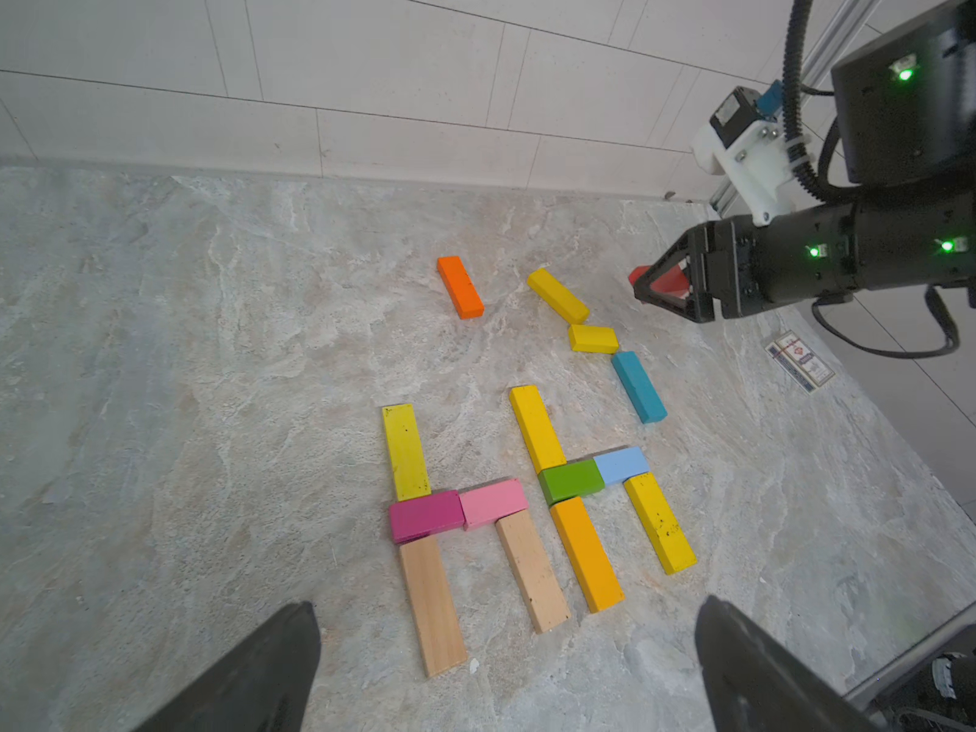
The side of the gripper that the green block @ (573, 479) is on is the right.
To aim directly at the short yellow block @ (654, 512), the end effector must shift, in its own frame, down.
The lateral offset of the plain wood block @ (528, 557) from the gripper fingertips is 1.6 centimetres right.
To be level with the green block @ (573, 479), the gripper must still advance 25.2 centimetres.
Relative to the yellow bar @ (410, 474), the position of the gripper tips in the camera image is lower.
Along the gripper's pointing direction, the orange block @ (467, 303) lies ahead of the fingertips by 40.2 centimetres.
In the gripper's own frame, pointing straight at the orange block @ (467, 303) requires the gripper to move down.
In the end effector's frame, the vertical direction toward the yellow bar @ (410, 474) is down.
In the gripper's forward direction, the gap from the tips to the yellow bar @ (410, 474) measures 22.0 centimetres.
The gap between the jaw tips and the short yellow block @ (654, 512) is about 34.0 centimetres.
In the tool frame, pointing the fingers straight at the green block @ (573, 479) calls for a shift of 6.1 centimetres right and 16.8 centimetres down.
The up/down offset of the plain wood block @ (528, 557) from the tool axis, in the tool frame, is 19.2 centimetres down.
